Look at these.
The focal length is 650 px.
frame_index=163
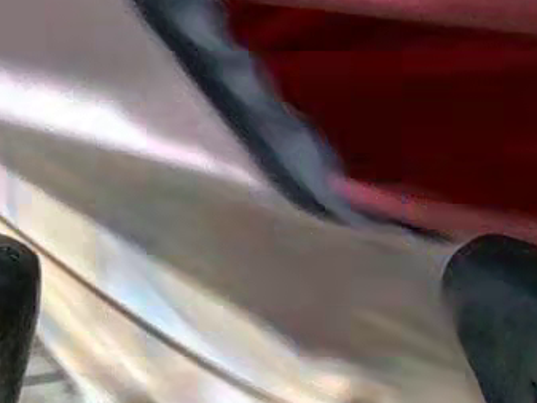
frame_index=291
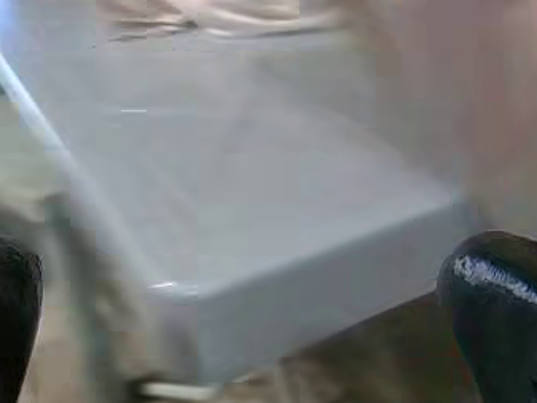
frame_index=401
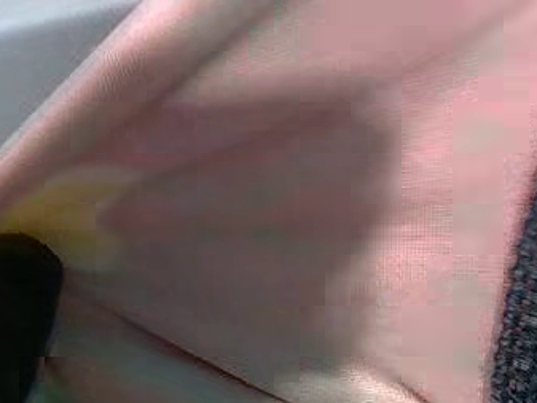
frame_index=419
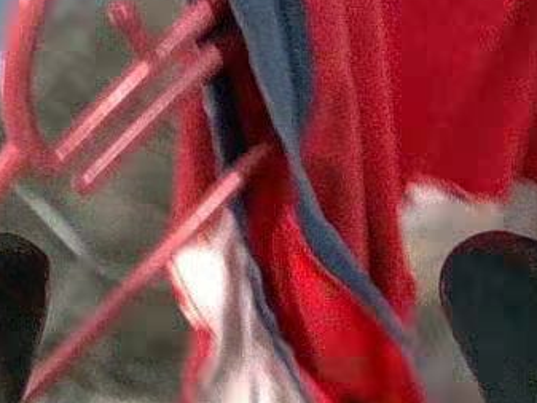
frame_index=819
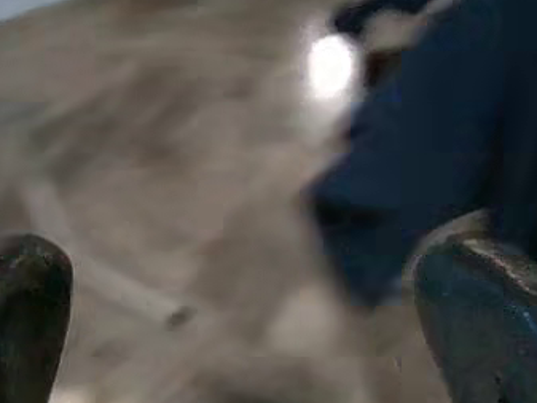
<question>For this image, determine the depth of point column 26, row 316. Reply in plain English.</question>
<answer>Measured from the camera, point column 26, row 316 is 77 millimetres away.</answer>
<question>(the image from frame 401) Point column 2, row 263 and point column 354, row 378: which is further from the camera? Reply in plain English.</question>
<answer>When point column 2, row 263 and point column 354, row 378 are compared by camera distance, the farther is point column 354, row 378.</answer>
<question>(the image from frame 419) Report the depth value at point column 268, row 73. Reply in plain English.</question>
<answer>Point column 268, row 73 appears at a camera distance of 167 millimetres.</answer>
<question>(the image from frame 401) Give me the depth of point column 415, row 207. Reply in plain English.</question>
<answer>Relative to the camera, point column 415, row 207 sits at a depth of 84 millimetres.</answer>
